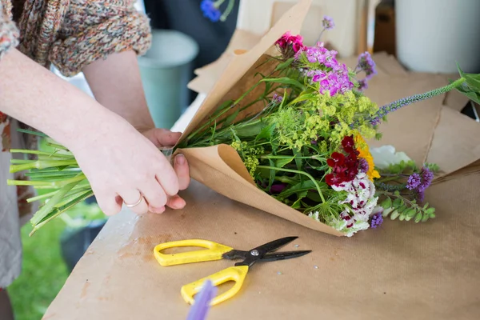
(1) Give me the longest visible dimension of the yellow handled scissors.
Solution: Around 0.17 m.
